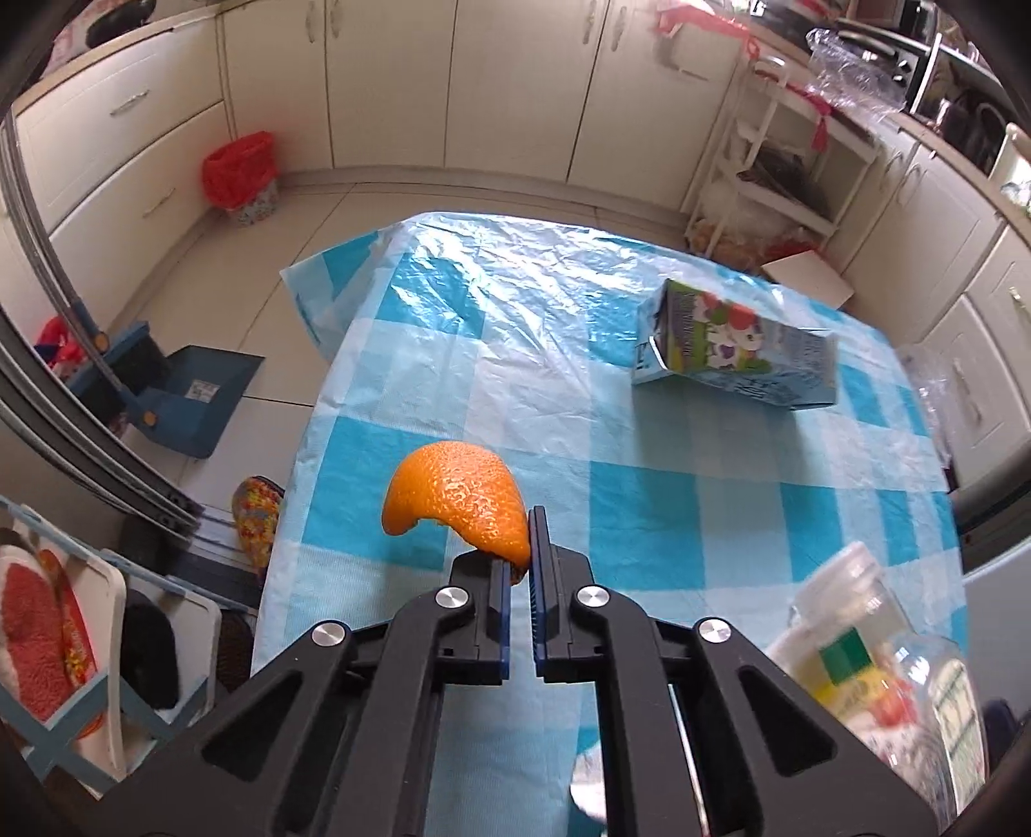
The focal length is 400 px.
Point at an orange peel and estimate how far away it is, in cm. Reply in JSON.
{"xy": [455, 506], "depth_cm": 10.5}
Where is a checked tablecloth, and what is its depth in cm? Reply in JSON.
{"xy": [645, 516], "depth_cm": 16.5}
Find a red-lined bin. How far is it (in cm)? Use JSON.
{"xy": [242, 177], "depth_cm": 76.1}
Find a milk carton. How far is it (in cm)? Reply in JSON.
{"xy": [738, 347], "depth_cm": 15.7}
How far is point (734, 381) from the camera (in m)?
0.170
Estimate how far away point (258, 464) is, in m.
0.573
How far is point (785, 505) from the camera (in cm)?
17.6
